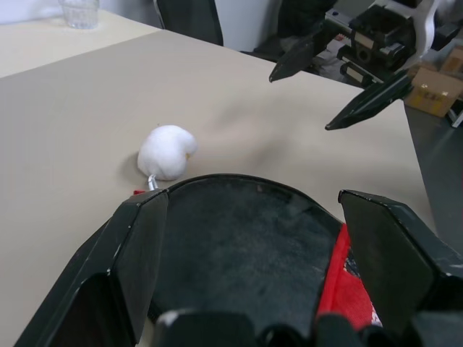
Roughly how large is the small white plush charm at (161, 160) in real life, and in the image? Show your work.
Physical span ≈ 6.3 cm
Edges: (148, 182), (181, 128)
Span in pixels = √((181 - 148)² + (182 - 128)²) = 63 px
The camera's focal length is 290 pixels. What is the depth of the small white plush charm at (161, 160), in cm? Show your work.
Depth = focal length · physical span / span in pixels = 290 · 6.3 / 63 = 29.0 cm
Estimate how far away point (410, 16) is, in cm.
20.9
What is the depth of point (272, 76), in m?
0.254
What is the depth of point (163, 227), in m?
0.095
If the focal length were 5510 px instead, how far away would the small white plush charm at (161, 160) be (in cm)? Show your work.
Depth = focal length · physical span / span in pixels = 5510 · 6.3 / 63 = 551.0 cm
